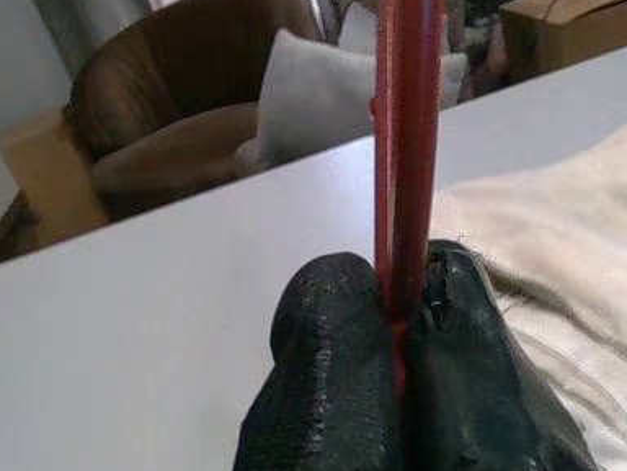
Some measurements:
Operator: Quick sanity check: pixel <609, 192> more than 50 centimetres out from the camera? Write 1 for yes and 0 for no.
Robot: 0
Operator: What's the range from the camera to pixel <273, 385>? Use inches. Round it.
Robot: 3 inches
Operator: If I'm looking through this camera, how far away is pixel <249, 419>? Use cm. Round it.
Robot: 7 centimetres
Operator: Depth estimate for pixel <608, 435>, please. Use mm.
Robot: 233 millimetres
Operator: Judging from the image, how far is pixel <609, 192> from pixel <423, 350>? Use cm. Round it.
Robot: 29 centimetres
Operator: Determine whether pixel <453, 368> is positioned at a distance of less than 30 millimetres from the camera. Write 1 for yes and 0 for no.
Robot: 0
